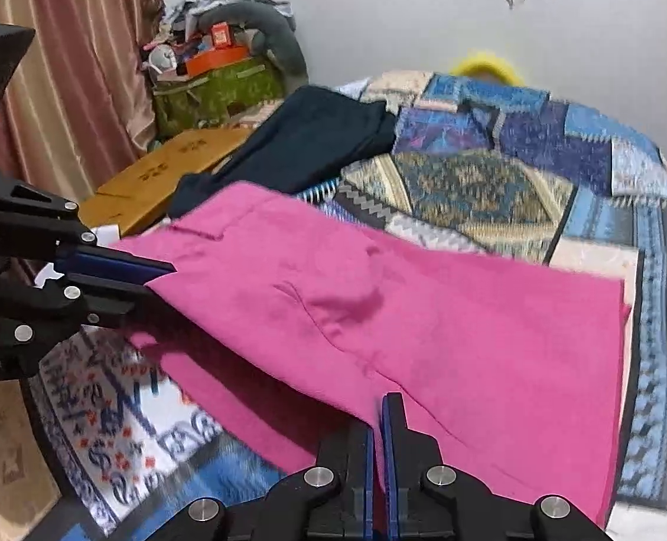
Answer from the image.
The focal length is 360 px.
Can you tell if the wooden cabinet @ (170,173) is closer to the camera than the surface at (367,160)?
No.

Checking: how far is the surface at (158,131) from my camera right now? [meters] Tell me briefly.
The depth of the surface at (158,131) is 1.744 m.

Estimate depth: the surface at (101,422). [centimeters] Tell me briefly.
The surface at (101,422) sits 12.5 cm from the camera.

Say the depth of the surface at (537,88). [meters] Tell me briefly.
The surface at (537,88) has a depth from the camera of 1.150 m.

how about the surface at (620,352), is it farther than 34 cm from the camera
No.

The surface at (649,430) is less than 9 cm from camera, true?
No.

